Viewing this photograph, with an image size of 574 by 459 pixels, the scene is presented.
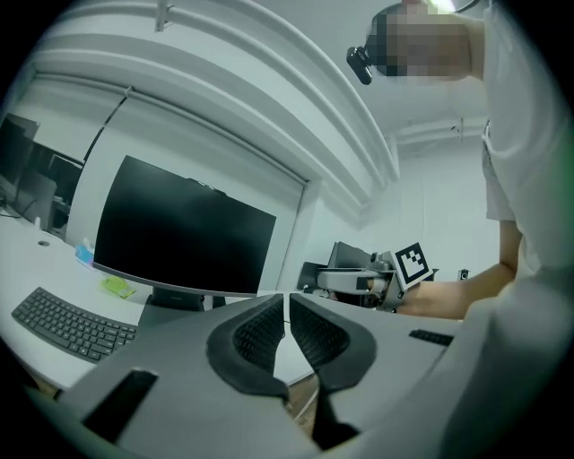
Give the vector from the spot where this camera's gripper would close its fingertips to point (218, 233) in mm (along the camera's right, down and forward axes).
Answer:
(-215, -34, 288)

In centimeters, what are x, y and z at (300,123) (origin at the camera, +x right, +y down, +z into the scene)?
(12.2, -77.8, 85.8)

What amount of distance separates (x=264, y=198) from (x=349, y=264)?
2.559 feet

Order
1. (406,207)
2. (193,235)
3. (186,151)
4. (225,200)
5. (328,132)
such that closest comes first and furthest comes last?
1. (193,235)
2. (225,200)
3. (186,151)
4. (328,132)
5. (406,207)

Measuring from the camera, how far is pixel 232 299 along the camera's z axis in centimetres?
60.3

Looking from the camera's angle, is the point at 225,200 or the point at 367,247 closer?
the point at 225,200

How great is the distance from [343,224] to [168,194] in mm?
1526

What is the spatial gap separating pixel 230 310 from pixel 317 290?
124.2 cm

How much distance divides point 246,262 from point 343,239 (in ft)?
4.306

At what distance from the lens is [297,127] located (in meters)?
0.905

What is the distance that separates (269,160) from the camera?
40.66 inches

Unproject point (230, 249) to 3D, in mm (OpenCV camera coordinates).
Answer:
(-178, 73, 421)

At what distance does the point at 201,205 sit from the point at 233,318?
389 millimetres

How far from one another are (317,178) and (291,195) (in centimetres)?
29.6

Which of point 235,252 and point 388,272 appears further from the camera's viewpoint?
point 235,252

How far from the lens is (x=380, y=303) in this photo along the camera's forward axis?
0.561 feet

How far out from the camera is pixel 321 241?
4.038ft

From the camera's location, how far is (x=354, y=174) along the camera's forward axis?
4.363 ft

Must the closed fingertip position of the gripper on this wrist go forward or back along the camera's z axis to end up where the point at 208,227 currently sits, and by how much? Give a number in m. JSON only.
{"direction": "forward", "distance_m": 0.269}

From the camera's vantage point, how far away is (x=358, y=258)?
0.832 metres

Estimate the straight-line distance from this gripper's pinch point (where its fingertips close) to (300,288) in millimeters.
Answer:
1042

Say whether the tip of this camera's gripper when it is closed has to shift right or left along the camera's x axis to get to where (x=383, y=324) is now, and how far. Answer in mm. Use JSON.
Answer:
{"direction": "right", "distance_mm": 43}

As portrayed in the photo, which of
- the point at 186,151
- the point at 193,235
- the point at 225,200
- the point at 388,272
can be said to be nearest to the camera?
the point at 388,272

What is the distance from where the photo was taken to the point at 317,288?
1142mm

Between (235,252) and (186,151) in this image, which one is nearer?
(235,252)

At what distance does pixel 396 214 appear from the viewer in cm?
138.3

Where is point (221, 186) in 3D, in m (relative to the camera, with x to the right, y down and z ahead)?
(-0.434, -0.288, 0.869)
